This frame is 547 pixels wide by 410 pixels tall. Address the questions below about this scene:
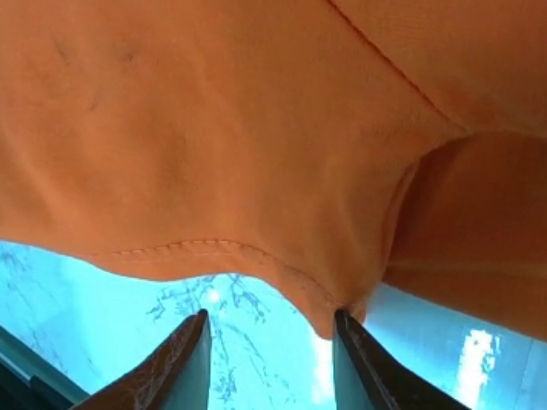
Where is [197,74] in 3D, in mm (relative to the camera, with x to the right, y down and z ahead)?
(-15, -26, 124)

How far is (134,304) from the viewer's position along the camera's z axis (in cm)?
23.9

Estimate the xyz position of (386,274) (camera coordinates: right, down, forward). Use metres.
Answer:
(0.025, 0.015, 0.131)

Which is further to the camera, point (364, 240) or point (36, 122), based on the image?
point (36, 122)

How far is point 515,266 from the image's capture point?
0.111 m

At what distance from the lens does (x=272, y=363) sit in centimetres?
19.2

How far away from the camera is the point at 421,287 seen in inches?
4.97

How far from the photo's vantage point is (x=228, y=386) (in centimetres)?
21.7

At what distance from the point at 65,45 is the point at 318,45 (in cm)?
6.3

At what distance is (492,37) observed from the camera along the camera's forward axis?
0.088m

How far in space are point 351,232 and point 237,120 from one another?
0.033 m

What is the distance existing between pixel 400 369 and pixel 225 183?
0.195 ft

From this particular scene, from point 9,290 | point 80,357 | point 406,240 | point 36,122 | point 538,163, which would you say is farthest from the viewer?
point 9,290

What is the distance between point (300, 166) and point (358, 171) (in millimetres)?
14

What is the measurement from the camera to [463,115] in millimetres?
99

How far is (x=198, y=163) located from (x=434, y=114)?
0.059 m

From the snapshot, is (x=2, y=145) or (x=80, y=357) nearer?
(x=2, y=145)

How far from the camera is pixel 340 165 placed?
116 millimetres

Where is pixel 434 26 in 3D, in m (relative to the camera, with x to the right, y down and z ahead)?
(0.024, -0.026, 0.091)

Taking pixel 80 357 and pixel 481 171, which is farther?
pixel 80 357

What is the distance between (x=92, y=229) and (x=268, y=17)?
0.272 feet

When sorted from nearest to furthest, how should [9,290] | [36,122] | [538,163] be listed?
[538,163] < [36,122] < [9,290]

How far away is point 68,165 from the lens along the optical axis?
0.152 meters
